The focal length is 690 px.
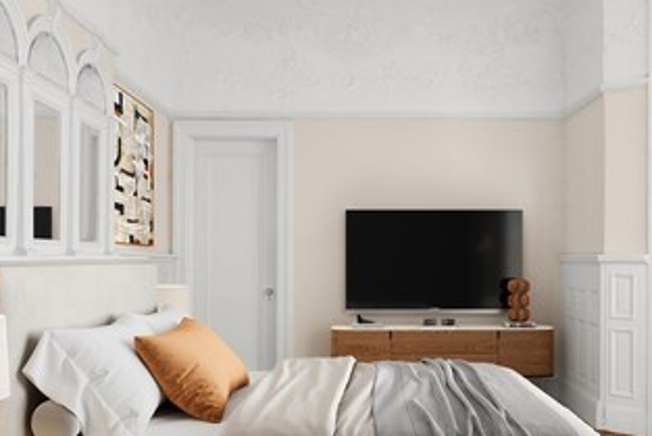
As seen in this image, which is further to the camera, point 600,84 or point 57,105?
point 600,84

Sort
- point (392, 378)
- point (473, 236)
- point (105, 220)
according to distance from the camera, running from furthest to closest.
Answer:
point (473, 236) → point (105, 220) → point (392, 378)

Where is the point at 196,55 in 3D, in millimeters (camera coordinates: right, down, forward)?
(-997, -1263, 5580)

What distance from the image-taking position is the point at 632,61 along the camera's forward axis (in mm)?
4439

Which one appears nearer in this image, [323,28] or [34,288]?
[34,288]

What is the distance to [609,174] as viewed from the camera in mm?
4441

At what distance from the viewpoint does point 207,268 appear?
5596mm

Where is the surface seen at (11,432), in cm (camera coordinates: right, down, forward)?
(-100, 69, 224)

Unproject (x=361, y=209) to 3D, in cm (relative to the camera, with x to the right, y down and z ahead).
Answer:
(29, -6, 541)

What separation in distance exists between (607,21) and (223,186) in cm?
309

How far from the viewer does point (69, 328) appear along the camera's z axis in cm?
275

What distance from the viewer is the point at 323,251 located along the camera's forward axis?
546cm

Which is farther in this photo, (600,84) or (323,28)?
(323,28)

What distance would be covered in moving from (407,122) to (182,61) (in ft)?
6.00

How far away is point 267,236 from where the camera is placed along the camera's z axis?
220 inches

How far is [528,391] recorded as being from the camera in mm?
2813

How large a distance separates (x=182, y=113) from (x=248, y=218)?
0.96 metres

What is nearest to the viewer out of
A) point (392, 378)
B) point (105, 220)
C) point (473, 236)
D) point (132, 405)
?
point (132, 405)

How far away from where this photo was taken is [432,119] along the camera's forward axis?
5454 mm

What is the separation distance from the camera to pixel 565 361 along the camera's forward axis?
5.08 meters

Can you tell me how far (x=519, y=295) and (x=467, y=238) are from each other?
0.59 meters

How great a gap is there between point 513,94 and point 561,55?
47cm

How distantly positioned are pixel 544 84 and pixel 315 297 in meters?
2.46
